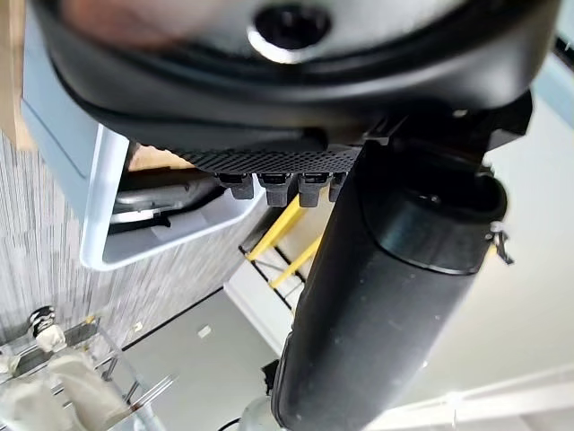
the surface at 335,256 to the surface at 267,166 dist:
36 millimetres
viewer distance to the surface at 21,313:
1124 millimetres
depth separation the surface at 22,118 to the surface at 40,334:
736 millimetres
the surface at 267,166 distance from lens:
84 millimetres
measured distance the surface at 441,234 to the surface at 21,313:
1647 millimetres
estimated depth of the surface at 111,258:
464 millimetres
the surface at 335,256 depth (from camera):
66 millimetres
